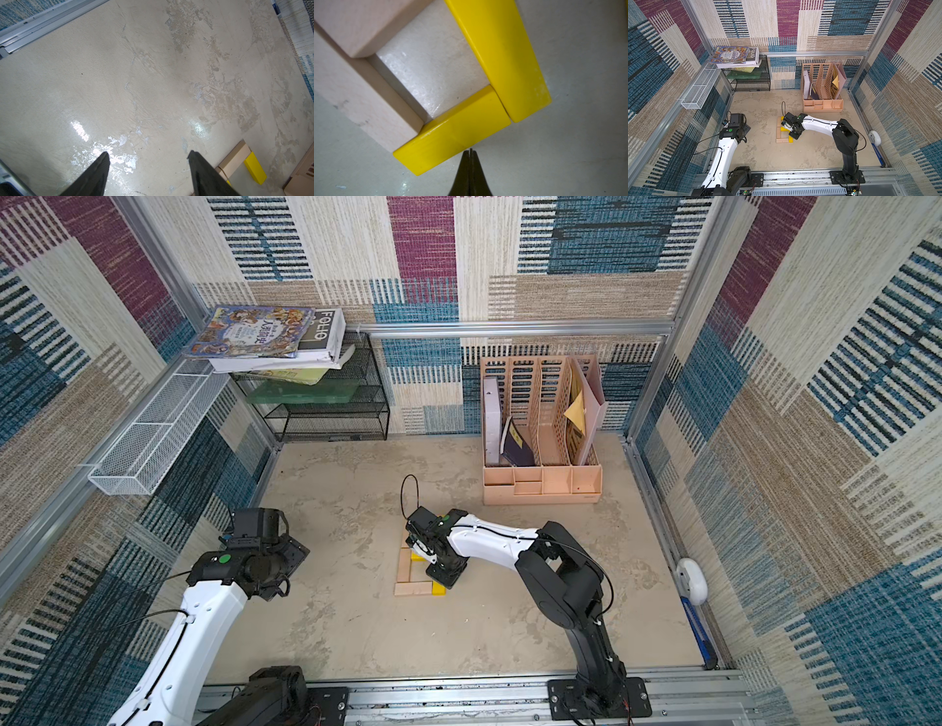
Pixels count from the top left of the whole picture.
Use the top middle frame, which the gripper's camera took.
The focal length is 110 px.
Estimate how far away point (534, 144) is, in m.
0.108
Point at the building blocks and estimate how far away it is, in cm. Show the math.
Pixel: (450, 140)
Edge pixels: (399, 161), (500, 104)
Apparent size = sqrt((500 - 399)^2 + (161 - 104)^2) = 116 px
Real size ≈ 8.9 cm
Distance from the camera = focal length * real size / apparent size = 110 * 8.9 / 116 = 8.4 cm
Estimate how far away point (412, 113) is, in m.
0.087
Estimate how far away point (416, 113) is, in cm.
9.2
